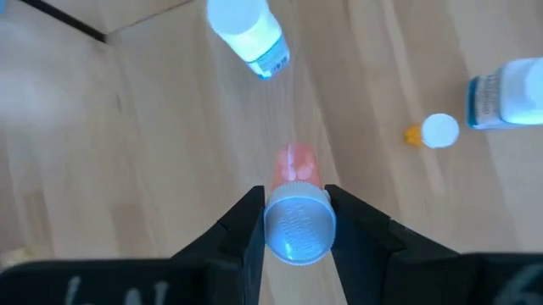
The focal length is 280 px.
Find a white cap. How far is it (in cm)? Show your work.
Pixel: (299, 212)
Endpoints: (299, 181), (299, 264)
Apparent size = 264 - 181 = 83 px
Physical size ≈ 2.8 cm
Distance = focal length × physical size / apparent size = 280 × 2.8 / 83 = 9.4 cm
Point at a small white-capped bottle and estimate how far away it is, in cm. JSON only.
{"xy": [242, 19], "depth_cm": 17.9}
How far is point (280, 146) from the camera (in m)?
0.258
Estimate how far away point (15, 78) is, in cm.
38.5
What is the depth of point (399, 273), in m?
0.056
